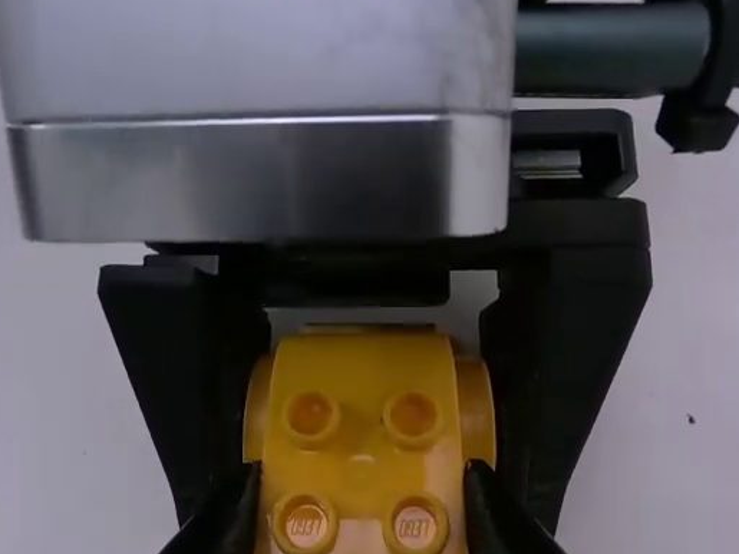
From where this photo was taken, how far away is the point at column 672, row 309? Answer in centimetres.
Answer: 17.0 centimetres
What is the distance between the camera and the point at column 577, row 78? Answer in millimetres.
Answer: 68 millimetres
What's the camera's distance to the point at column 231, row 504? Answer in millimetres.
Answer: 76 millimetres
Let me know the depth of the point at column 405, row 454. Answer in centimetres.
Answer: 8.6 centimetres
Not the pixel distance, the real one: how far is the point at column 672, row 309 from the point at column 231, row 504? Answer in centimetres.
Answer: 14.7 centimetres
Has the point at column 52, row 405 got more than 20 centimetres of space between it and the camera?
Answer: No
